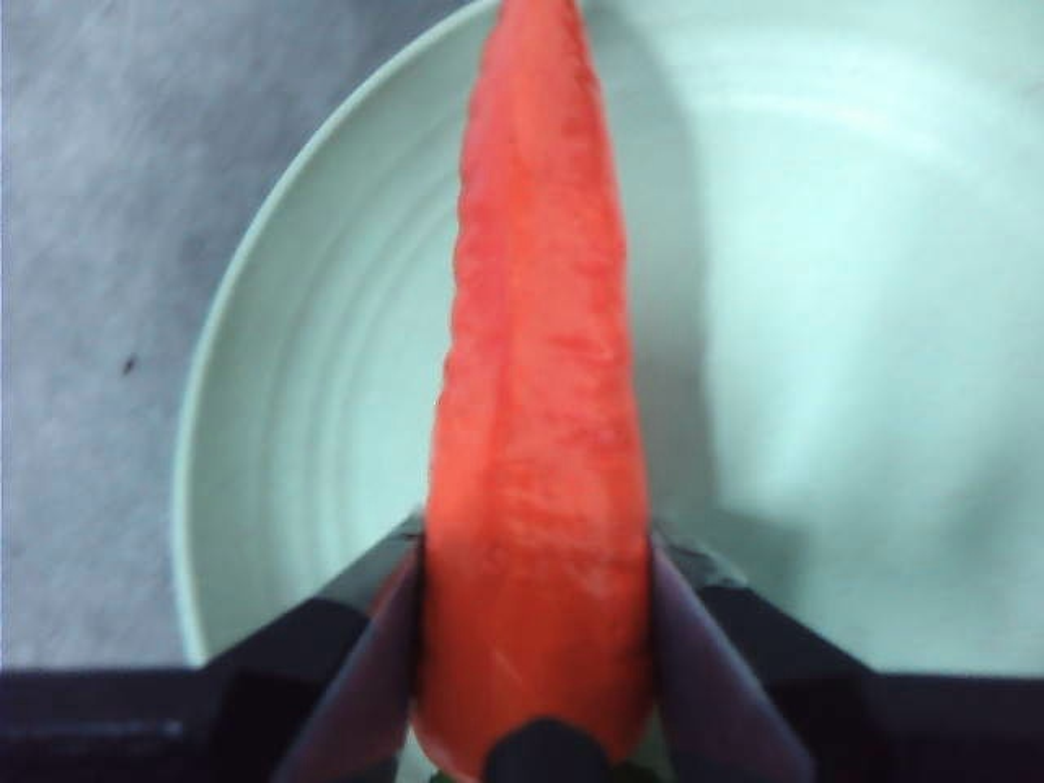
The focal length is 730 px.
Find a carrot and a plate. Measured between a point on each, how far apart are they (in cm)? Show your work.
Carrot: pixel (537, 410), depth: about 11.2 cm
Plate: pixel (814, 327), depth: about 14.3 cm
Difference in the image plane: about 5.6 cm
Depth difference = 14.3 - 11.2 = 3.1 cm
Straight-line distance = sqrt(difference in the image plane^2 + depth difference^2) = sqrt(5.6^2 + 3.1^2) = 6.4 cm
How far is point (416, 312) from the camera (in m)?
0.172
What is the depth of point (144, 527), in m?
0.180
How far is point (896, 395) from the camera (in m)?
0.135
